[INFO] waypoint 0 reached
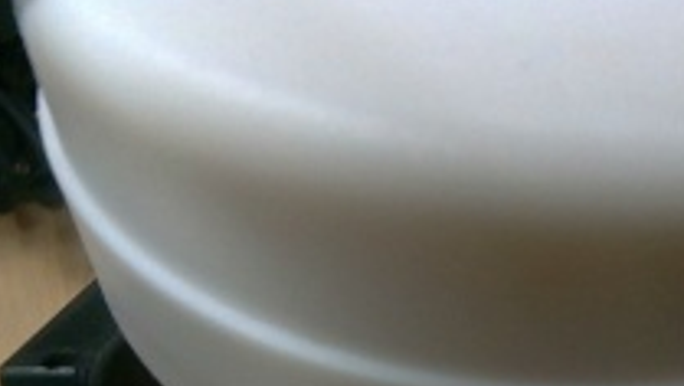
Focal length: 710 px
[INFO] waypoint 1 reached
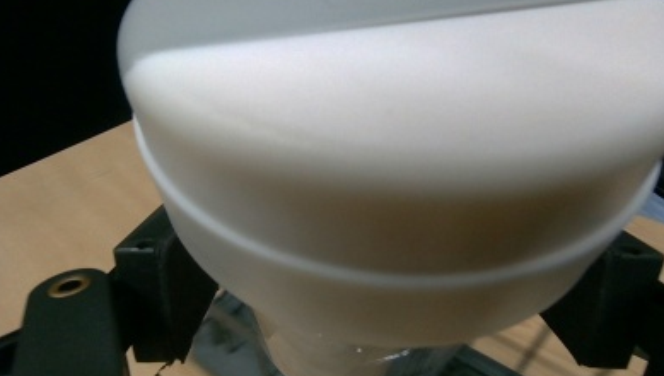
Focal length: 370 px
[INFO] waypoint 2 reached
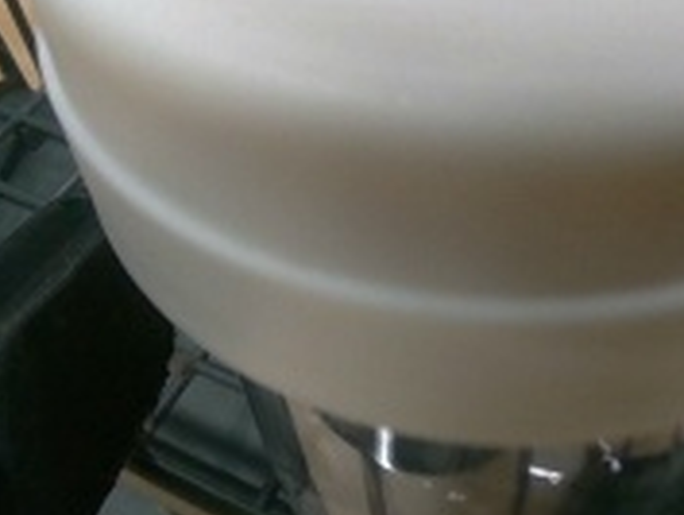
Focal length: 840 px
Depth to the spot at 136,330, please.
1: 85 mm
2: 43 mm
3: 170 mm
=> 1
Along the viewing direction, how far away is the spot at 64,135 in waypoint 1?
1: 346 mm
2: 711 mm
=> 2
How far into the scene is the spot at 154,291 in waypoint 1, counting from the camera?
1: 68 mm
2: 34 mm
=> 1
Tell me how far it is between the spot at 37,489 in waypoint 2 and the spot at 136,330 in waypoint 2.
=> 18 mm
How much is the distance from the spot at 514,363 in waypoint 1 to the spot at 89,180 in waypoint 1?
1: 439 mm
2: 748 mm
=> 1
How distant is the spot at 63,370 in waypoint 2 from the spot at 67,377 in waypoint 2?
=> 1 mm
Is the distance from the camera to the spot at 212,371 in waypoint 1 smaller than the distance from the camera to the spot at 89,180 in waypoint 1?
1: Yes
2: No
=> 1
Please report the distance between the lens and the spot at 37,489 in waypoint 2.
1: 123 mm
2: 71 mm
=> 2
